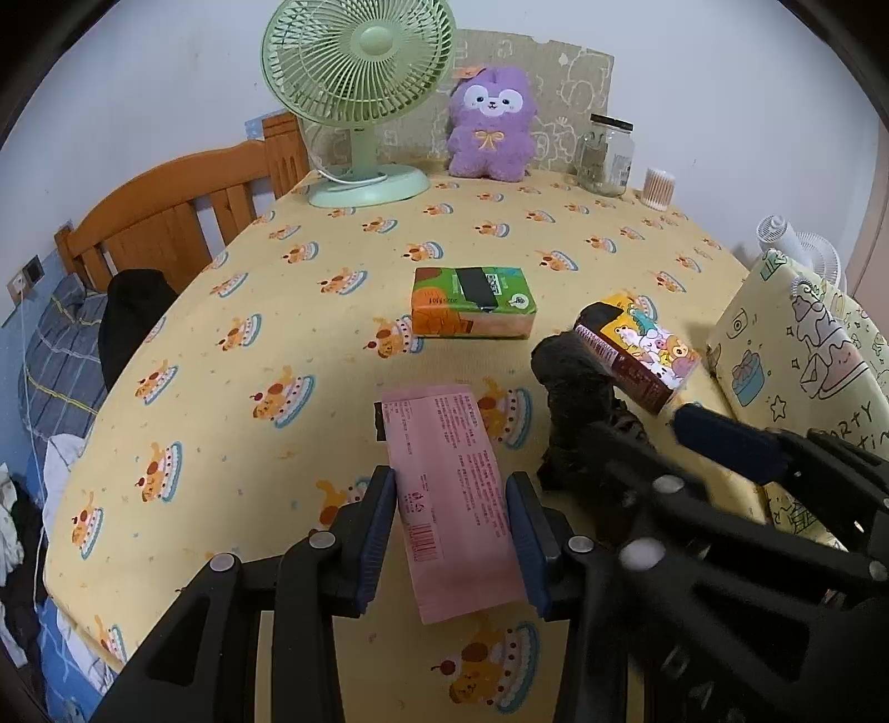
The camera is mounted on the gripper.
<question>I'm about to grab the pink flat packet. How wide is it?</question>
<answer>about 3.8 centimetres</answer>
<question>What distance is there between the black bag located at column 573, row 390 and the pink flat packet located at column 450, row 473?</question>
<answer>about 5.6 centimetres</answer>
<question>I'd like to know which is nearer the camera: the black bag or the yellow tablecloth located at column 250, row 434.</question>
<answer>the black bag</answer>
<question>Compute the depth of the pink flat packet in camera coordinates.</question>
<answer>about 12.2 centimetres</answer>
